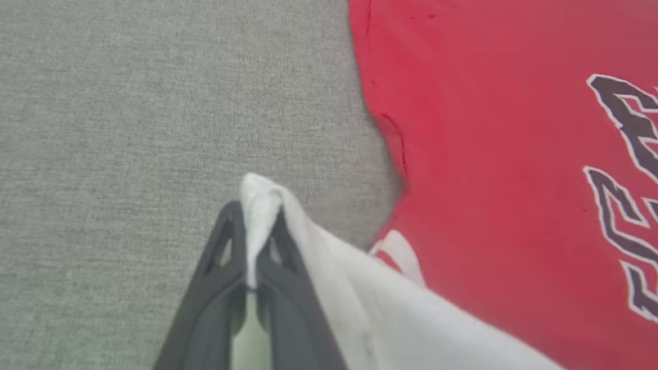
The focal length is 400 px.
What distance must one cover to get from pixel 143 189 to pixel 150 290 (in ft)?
0.13

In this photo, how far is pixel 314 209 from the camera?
0.16 m

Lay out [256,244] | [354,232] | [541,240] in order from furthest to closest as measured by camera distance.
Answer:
[541,240] → [354,232] → [256,244]

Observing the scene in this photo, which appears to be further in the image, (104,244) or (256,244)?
(104,244)

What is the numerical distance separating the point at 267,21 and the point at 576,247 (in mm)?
188

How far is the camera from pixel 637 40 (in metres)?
0.32

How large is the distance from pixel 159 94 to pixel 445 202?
0.13m

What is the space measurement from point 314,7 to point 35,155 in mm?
181

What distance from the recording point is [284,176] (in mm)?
162

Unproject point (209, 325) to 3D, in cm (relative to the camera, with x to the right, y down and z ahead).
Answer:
(-2.0, 2.4, 6.6)

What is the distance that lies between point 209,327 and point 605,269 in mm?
173

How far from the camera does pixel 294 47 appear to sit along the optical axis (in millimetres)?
215

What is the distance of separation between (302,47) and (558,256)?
0.507ft

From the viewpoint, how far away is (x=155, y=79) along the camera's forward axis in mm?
177

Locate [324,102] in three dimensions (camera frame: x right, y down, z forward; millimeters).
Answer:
(-2, -40, 193)

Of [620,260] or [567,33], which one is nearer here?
[620,260]

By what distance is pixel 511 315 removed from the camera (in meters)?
0.15

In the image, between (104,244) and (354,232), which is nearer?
(104,244)

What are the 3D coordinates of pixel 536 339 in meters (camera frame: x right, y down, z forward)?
(0.071, 0.053, 0.148)

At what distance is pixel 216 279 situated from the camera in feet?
0.25

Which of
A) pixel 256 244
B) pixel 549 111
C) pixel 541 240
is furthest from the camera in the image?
pixel 549 111

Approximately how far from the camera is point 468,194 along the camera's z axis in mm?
183

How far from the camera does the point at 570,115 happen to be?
0.24m
